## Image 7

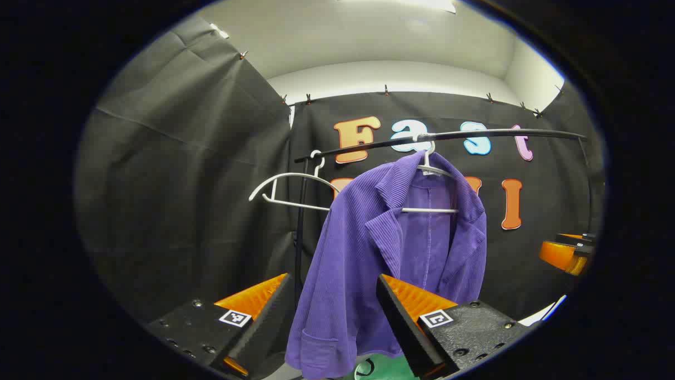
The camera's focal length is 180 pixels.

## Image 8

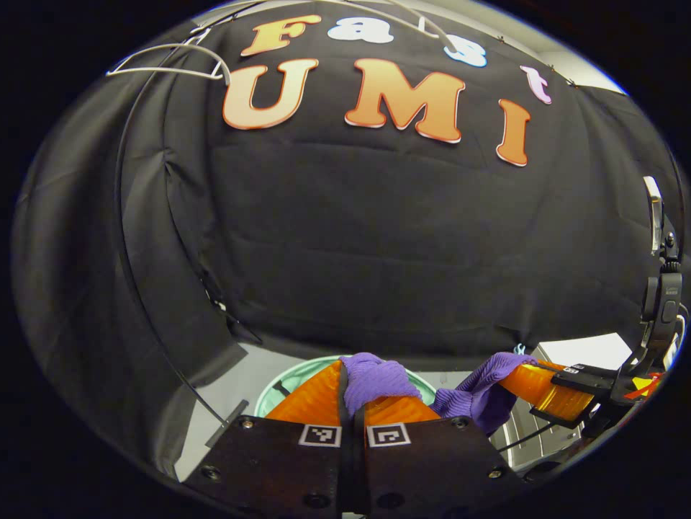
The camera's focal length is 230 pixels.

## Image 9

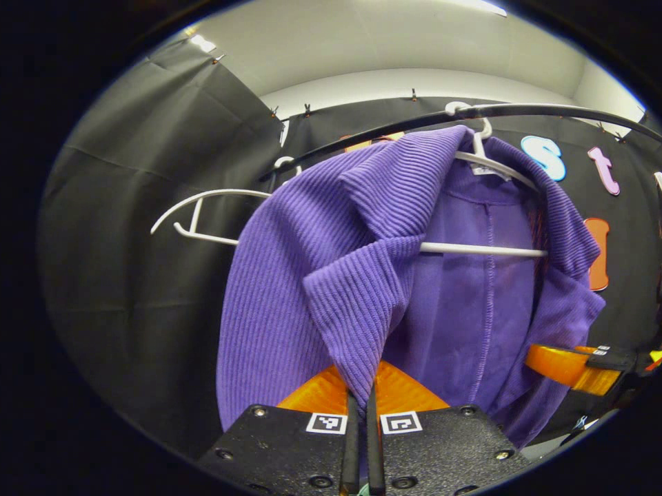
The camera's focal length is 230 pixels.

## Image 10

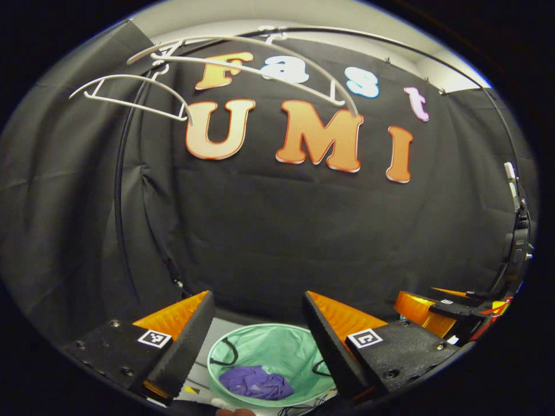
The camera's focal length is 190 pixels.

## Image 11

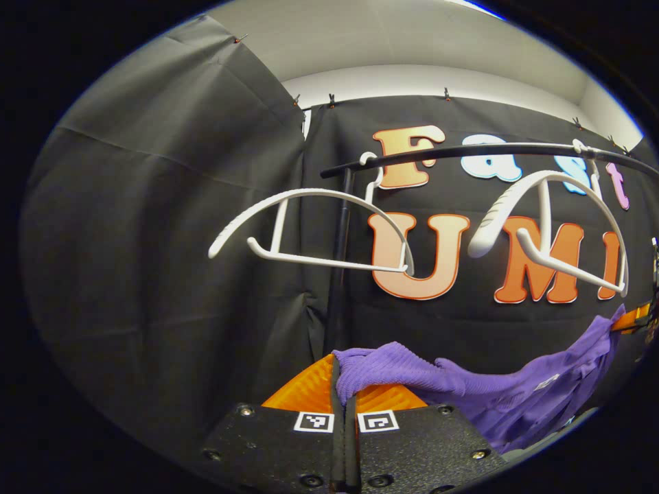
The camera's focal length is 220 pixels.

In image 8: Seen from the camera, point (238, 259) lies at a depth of 0.735 m.
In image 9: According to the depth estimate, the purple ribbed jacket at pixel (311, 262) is 0.120 m from the camera.
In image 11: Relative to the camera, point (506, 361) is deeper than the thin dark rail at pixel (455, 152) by 0.210 m.
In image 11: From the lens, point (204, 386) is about 0.346 m away.
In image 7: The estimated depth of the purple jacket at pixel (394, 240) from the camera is 0.236 m.
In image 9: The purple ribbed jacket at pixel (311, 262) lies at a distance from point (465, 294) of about 0.134 m.
